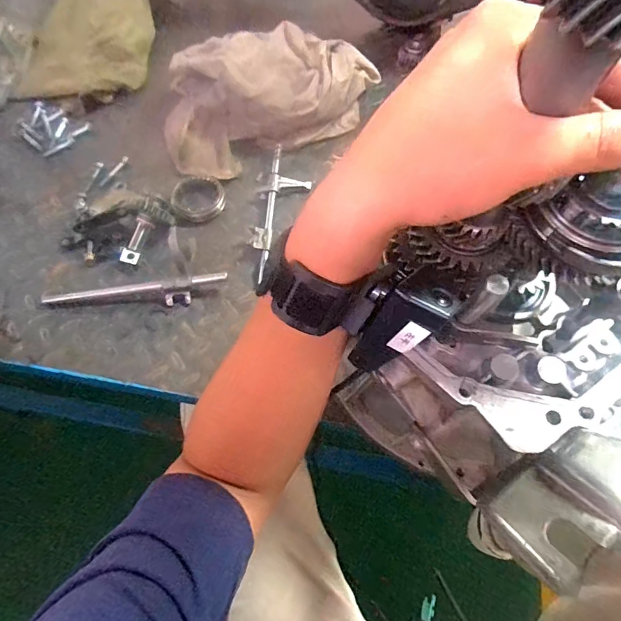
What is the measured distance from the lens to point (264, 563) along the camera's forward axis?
35.6 centimetres

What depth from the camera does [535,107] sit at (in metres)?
0.162

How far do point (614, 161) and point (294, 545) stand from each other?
0.363 m

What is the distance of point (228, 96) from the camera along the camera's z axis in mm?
545

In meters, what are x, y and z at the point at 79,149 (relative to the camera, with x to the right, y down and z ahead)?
(-0.328, -0.229, 0.586)

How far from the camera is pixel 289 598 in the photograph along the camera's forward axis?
0.354 m

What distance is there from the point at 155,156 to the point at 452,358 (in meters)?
0.486

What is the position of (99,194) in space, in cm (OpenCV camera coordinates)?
(-27.9, -15.3, 54.6)

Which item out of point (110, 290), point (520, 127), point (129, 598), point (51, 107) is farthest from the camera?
point (51, 107)

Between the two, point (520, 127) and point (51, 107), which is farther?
point (51, 107)

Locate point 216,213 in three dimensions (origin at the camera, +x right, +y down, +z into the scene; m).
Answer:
(-0.125, -0.129, 0.545)

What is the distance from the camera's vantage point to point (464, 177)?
16.3 centimetres

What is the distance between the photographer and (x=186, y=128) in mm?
572

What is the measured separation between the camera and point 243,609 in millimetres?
346

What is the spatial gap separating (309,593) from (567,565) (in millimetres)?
228

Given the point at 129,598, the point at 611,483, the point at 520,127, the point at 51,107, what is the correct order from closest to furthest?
the point at 520,127
the point at 129,598
the point at 611,483
the point at 51,107

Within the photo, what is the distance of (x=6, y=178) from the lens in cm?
54.6

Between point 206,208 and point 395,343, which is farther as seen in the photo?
point 206,208

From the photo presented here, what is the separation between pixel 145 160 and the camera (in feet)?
1.852

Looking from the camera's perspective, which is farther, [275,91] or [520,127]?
[275,91]

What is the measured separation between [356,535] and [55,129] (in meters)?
0.695

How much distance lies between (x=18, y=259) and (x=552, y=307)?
57.2cm

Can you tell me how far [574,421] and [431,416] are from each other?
0.090 metres
